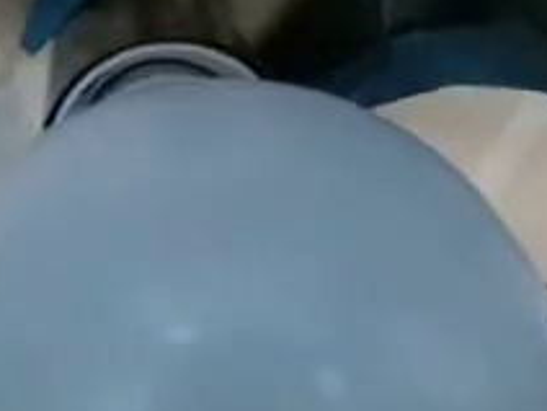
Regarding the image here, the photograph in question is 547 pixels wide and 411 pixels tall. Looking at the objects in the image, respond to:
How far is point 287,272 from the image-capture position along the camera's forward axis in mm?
65

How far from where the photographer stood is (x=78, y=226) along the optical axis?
2.58 inches

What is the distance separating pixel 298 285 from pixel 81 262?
0.055ft

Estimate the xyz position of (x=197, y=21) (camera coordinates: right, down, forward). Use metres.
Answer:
(-0.017, -0.040, 0.181)

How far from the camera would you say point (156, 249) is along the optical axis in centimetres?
6.4

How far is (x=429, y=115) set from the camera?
0.746 ft

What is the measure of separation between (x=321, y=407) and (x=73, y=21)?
136 millimetres

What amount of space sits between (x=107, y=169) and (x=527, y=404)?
0.037 m

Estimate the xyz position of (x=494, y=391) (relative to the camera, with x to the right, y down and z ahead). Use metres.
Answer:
(0.016, 0.014, 0.069)

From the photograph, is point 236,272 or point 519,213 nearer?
point 236,272

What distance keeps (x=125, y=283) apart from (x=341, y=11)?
11.2cm

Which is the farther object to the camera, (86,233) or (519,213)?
(519,213)

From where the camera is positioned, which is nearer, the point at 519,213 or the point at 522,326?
the point at 522,326

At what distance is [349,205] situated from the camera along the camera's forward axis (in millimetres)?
68

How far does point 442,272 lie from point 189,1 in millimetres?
127

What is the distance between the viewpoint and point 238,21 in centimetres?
18.4

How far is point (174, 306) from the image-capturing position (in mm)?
63

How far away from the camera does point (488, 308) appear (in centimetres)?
7.1

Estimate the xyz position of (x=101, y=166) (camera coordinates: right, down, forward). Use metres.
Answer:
(-0.014, -0.003, 0.068)

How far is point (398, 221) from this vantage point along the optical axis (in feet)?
0.227

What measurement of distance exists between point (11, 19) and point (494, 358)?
152 mm
